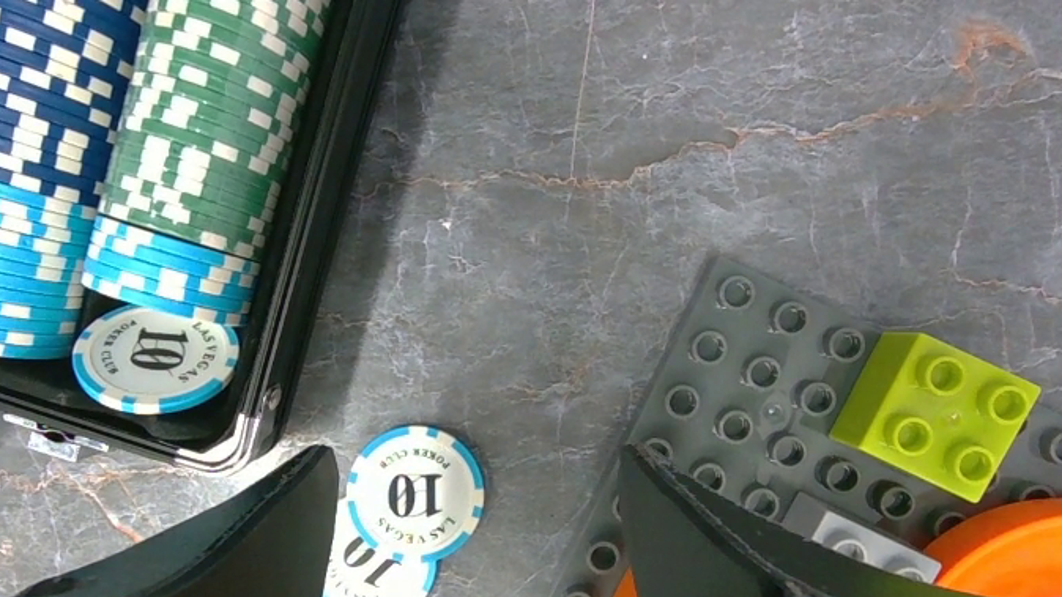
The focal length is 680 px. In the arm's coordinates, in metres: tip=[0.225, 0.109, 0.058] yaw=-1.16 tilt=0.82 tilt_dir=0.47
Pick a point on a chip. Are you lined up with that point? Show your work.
Chip: pixel (415, 479)
Where the gripper would land, going straight down: (491, 428)
Error right in the picture ~ -0.022 m
Error up in the picture ~ -0.015 m
Picture right, in the arm's axes = (cos(yaw), sin(yaw)) = (cos(-1.16), sin(-1.16)) = (0.399, -0.917)
Picture up, in the arm's axes = (-sin(yaw), cos(yaw)) = (0.917, 0.399)
Move = error right * picture right + error up * picture up = -0.022 * (0.399, -0.917) + (-0.015) * (0.917, 0.399) = (-0.023, 0.014) m
New position = tip + move = (0.225, 0.109) + (-0.023, 0.014) = (0.202, 0.123) m
Length of the move = sqrt((-0.023)**2 + 0.014**2) = 0.027 m
Lined up (within 0.02 m)? 0.027 >= 0.02, so no
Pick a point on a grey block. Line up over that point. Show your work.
Grey block: pixel (878, 547)
Where the gripper would land, going straight down: (491, 428)
Error right in the picture ~ 0.097 m
Error up in the picture ~ -0.025 m
Picture right, in the arm's axes = (cos(yaw), sin(yaw)) = (cos(-1.16), sin(-1.16)) = (0.399, -0.917)
Picture up, in the arm's axes = (-sin(yaw), cos(yaw)) = (0.917, 0.399)
Move = error right * picture right + error up * picture up = 0.097 * (0.399, -0.917) + (-0.025) * (0.917, 0.399) = (0.016, -0.099) m
New position = tip + move = (0.225, 0.109) + (0.016, -0.099) = (0.241, 0.010) m
Length of the move = sqrt(0.016**2 + (-0.099)**2) = 0.100 m
Lined up to begin with (within 0.02 m)? 0.100 >= 0.02, so no
